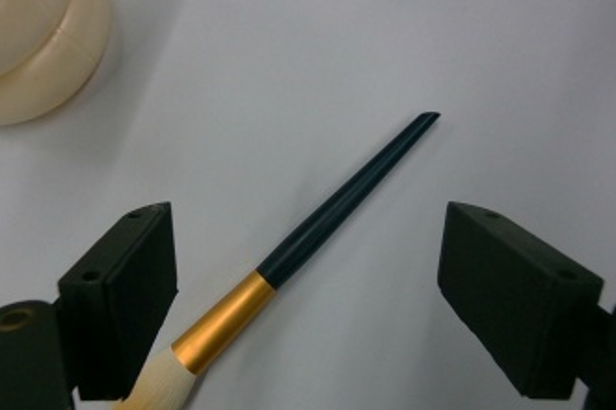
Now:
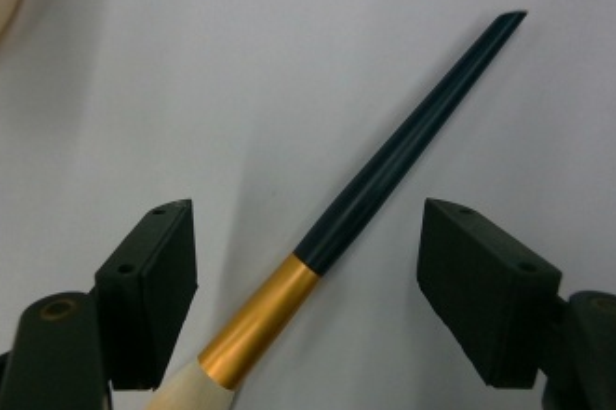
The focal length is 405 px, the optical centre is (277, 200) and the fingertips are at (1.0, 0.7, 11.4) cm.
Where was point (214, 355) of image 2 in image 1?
[185, 343]
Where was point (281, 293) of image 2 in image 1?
[244, 298]
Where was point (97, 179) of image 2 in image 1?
[120, 201]
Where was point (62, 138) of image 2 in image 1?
[100, 169]
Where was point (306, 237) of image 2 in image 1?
[267, 258]
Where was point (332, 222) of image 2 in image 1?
[287, 248]
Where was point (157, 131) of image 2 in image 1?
[171, 170]
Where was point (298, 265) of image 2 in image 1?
[259, 279]
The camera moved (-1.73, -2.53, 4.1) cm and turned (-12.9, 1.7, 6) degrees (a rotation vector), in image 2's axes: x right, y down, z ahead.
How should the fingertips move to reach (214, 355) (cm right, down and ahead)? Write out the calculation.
Same point in image 1: (185, 343)
Lens distortion: small
Without the rotation = (185, 343) rotated by (12.9, -1.7, -6) degrees = (188, 256)
Parallax in y = 256 - 355 = -99 px
Pixels from centre = 256 - 200 = 56 px
Depth = (focal length * move down - pixels from centre * move ahead) / parallax = (405 * (-2.53) - 56 * 4.1) / (-99) = (-1024.65 - 229.6) / (-99) = -1254.25 / (-99) = 12.7 cm
Right of the camera = (x - centre x) * depth / focal length = (214 - 277) * 12.7 / 405 = -2.0 cm
Down from the camera = (y - centre y) * depth / focal length = (355 - 200) * 12.7 / 405 = 4.9 cm
Offset = (right, down, depth) - fingertips = (-2.0, 4.9, 12.7) - (1.0, 0.7, 11.4) = (-3.0, 4.2, 1.3) cm
Between the fingers? no
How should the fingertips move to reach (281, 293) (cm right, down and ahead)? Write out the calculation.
Same point in image 1: (244, 298)
Lens distortion: small
Without the rotation = (244, 298) rotated by (12.9, -1.7, -6) degrees = (238, 209)
Parallax in y = 209 - 293 = -84 px
Pixels from centre = 209 - 200 = 9 px
Depth = (focal length * move down - pixels from centre * move ahead) / parallax = (405 * (-2.53) - 9 * 4.1) / (-84) = (-1024.65 - 36.9) / (-84) = -1061.55 / (-84) = 12.6 cm
Right of the camera = (x - centre x) * depth / focal length = (281 - 277) * 12.6 / 405 = 0.1 cm
Down from the camera = (y - centre y) * depth / focal length = (293 - 200) * 12.6 / 405 = 2.9 cm
Offset = (right, down, depth) - fingertips = (0.1, 2.9, 12.6) - (1.0, 0.7, 11.4) = (-0.9, 2.2, 1.2) cm
Between the fingers? no
